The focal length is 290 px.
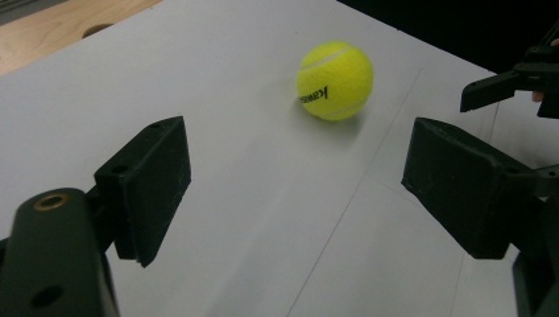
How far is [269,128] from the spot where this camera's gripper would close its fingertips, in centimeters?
15.0

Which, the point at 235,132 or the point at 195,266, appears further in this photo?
the point at 235,132

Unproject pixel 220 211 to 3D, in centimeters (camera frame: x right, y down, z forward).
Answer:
(-4.2, 3.8, 20.4)

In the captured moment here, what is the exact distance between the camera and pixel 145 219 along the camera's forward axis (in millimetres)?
76

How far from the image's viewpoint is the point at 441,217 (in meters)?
0.089

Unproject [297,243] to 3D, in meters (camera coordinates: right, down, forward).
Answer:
(0.013, 0.059, 0.200)

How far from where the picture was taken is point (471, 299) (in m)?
0.197

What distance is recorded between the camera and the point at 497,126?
1.004 feet

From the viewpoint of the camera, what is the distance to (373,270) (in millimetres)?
198

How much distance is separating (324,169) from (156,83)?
0.173 metres

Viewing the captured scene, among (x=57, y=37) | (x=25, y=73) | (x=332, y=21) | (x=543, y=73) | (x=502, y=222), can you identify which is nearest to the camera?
(x=502, y=222)

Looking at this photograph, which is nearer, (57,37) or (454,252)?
(454,252)

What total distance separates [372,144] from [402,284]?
121mm

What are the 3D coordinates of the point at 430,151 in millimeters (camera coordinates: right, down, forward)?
(49, -2, 92)

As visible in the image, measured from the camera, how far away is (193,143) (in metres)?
0.234

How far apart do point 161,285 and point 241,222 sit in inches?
2.47

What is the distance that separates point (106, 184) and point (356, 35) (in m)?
0.370

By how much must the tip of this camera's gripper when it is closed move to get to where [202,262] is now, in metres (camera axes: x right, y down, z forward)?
(-0.054, 0.071, 0.075)

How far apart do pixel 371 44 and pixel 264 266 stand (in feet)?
0.997

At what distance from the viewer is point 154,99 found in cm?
25.3

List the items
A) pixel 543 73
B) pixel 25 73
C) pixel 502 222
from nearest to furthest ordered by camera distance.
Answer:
pixel 502 222 < pixel 543 73 < pixel 25 73

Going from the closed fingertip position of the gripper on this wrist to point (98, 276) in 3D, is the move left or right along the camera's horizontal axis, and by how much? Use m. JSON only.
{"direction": "left", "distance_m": 0.036}

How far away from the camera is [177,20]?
0.326m

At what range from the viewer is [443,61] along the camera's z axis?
364 millimetres

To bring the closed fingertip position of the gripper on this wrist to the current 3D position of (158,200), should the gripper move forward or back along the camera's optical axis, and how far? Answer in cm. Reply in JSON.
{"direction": "back", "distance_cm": 2.5}

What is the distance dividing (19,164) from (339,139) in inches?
9.74

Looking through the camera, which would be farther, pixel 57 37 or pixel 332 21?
pixel 332 21
